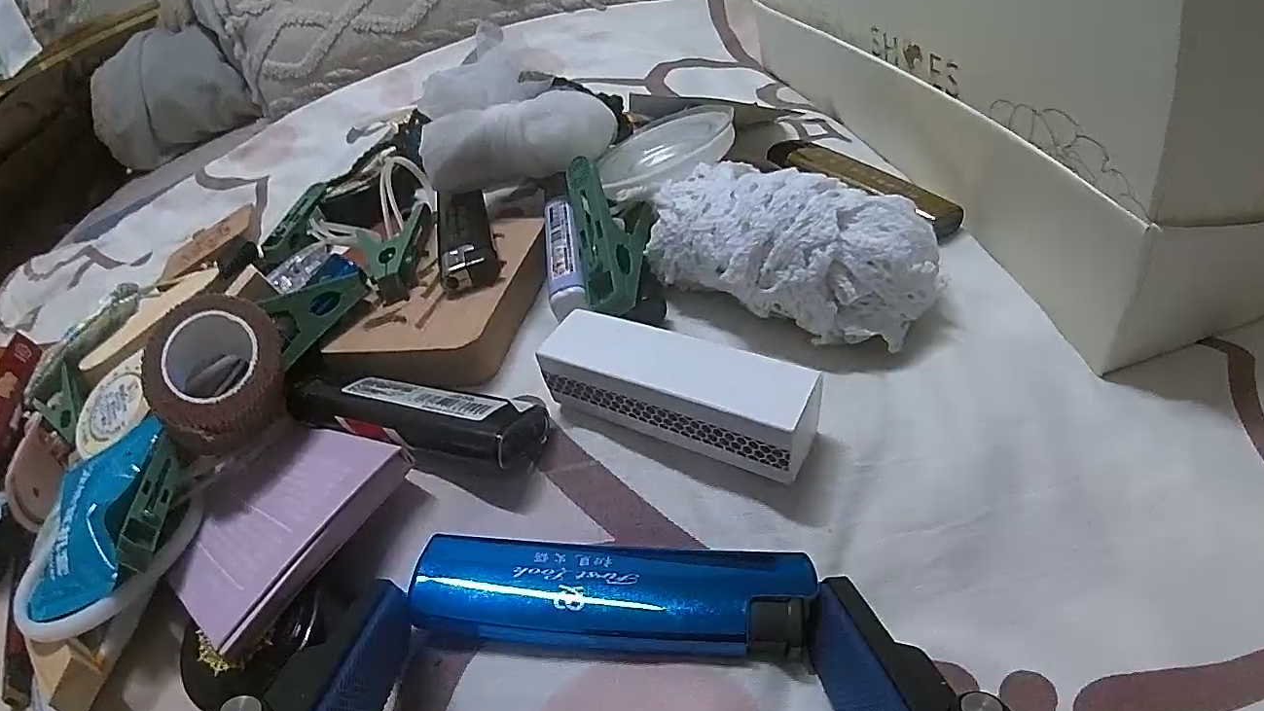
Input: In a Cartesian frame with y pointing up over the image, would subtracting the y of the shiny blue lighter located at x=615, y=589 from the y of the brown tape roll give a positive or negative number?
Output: positive
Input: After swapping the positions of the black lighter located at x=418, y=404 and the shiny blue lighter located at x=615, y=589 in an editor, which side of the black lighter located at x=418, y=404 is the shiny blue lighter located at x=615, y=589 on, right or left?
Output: left
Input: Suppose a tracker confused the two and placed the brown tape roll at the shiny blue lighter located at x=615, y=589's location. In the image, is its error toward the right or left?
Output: right
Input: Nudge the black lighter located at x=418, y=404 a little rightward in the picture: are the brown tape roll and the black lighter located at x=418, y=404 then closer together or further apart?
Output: further apart
